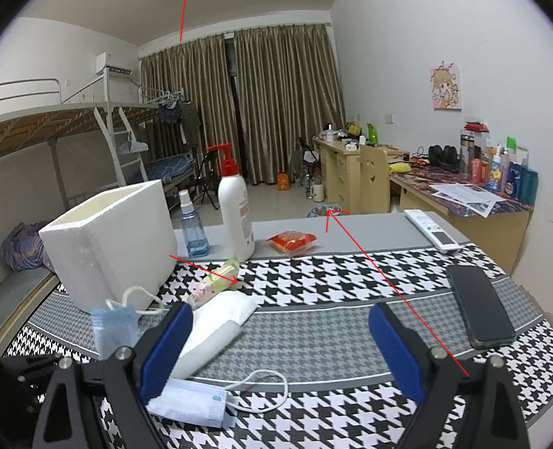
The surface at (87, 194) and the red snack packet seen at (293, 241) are 269.2 centimeters apart.
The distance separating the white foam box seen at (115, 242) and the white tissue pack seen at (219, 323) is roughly 16.9 centimeters.
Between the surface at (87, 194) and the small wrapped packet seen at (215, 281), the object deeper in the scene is the surface at (87, 194).
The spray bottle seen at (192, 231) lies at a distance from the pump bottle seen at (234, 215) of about 10.7 centimeters.
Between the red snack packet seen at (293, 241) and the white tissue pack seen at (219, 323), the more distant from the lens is the red snack packet.
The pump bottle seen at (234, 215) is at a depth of 36.8 centimeters.
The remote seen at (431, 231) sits 39.7 centimeters from the camera.
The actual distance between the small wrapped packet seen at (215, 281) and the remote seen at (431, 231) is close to 40.9 centimeters.
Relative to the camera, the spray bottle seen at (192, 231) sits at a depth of 42.0 centimeters.
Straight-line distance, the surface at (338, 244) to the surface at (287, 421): 32.2 centimeters.
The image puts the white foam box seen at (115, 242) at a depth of 25.0 centimeters.
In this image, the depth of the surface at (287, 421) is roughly 15.2 centimeters.
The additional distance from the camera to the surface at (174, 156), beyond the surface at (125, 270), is 325.1 centimeters.
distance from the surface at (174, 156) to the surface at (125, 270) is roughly 376.8 centimeters
